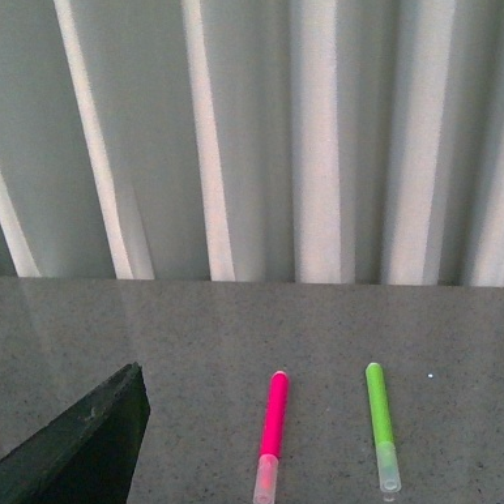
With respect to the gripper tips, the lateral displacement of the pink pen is 36 mm to the left.
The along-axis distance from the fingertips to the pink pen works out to 261 mm.
